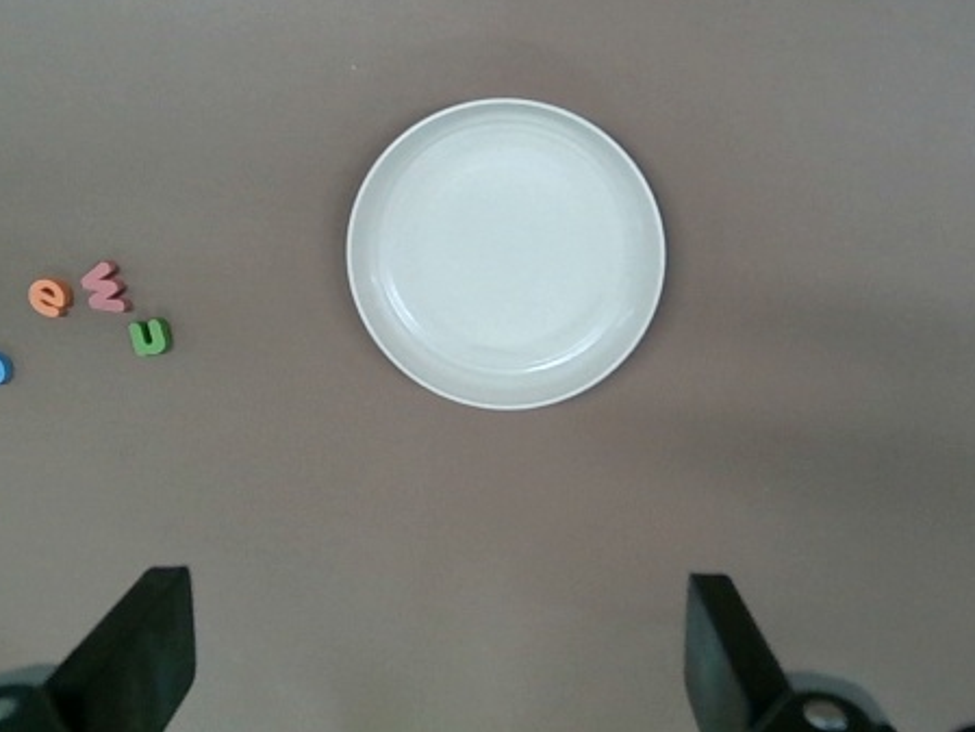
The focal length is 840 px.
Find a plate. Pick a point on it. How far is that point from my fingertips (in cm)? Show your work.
Where the fingertips would meet: pixel (447, 591), depth ≈ 16.4 cm
Plate: pixel (504, 229), depth ≈ 54.1 cm
Ahead = object depth - fingertip depth = 54.1 - 16.4 = 37.7 cm
Right of the fingertips ≈ 1.2 cm
Down from the fingertips ≈ -9.6 cm
Straight-line distance = √(ahead² + right² + down²) = √(37.7² + 1.2² + (-9.6)²) = 38.9 cm
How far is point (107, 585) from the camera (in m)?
0.640
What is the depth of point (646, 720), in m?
0.632
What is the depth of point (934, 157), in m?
0.515
